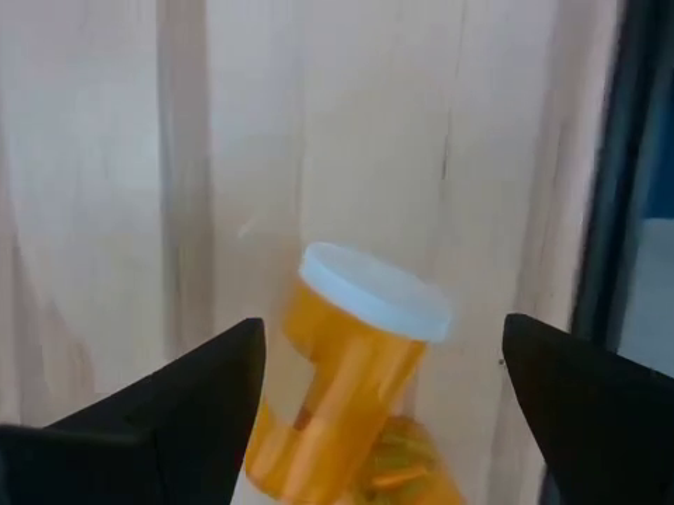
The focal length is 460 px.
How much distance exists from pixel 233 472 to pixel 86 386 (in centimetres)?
9.0

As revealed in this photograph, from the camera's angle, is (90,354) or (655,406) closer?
(655,406)

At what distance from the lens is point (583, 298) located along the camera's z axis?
15.9 cm

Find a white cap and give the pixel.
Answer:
[375,289]

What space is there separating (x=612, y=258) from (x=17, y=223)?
0.193 m

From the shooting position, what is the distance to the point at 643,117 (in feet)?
0.481

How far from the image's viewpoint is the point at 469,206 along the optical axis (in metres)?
0.150

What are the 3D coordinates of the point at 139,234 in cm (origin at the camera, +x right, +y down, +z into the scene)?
(-6.1, -0.5, 14.1)

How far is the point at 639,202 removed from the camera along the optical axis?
0.500 feet

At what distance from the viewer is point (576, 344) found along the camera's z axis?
0.085 metres

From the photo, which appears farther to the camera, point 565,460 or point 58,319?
point 58,319

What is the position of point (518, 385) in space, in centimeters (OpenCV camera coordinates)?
(3.9, 2.8, 9.7)

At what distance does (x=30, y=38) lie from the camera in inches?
4.97

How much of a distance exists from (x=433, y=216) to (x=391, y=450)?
8.0 cm

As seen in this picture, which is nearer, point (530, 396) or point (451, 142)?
point (530, 396)

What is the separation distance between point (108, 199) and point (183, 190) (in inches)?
0.88

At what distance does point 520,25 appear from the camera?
0.139 meters

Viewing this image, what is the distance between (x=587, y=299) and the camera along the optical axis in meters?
0.159
